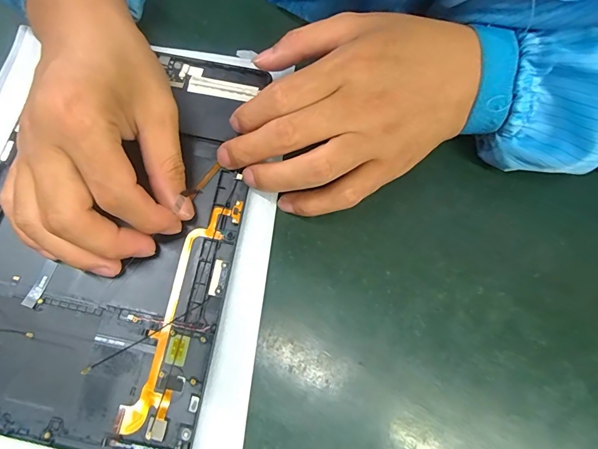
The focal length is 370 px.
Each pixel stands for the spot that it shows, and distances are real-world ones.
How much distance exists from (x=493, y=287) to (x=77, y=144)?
236 mm

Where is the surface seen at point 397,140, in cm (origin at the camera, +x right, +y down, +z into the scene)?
(5.2, -4.6, 20.5)

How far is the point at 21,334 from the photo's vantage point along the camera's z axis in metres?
0.19

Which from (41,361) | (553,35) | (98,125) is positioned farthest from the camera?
(553,35)

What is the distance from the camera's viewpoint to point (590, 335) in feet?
0.77

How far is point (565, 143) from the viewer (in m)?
0.22

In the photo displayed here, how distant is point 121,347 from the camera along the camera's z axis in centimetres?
19.4

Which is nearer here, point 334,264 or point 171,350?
point 171,350

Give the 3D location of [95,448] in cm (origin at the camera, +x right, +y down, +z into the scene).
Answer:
(-10.0, 10.8, 18.1)

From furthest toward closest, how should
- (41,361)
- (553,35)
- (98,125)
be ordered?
(553,35) > (41,361) > (98,125)

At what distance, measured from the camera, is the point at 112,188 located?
16.3 centimetres

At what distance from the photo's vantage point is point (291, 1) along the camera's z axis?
10.91 inches

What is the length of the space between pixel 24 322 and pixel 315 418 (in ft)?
0.53

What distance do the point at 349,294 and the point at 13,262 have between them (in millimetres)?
193

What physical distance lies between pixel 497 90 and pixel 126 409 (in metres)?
0.26

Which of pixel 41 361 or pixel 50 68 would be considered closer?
pixel 50 68

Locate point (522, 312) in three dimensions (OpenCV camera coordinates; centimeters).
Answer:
(12.3, 4.7, 23.1)

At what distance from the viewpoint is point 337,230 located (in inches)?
9.07

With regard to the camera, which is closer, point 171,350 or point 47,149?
point 47,149

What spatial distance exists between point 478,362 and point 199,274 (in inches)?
6.27

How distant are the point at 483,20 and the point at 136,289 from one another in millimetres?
251

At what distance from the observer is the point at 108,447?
18.1 cm

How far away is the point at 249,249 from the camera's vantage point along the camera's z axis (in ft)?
0.72
